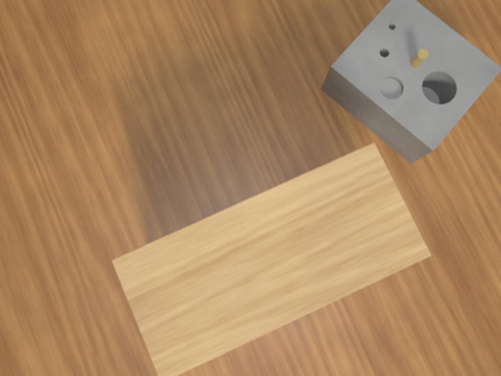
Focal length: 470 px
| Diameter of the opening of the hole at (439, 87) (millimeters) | 26mm |
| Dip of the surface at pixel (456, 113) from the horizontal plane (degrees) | 0 deg |
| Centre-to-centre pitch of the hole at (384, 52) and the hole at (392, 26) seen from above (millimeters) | 22mm |
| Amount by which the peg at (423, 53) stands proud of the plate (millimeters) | 16mm |
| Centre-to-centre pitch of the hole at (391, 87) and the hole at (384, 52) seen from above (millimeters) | 28mm |
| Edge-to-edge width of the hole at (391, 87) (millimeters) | 18mm |
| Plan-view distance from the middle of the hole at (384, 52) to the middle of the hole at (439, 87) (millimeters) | 49mm |
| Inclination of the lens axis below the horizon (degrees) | 81 deg |
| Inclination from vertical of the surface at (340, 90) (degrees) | 0 deg |
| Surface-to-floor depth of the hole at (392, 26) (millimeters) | 7mm |
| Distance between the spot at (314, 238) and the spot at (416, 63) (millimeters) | 166mm |
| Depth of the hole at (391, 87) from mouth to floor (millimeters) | 4mm |
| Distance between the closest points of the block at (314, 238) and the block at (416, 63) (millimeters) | 48mm |
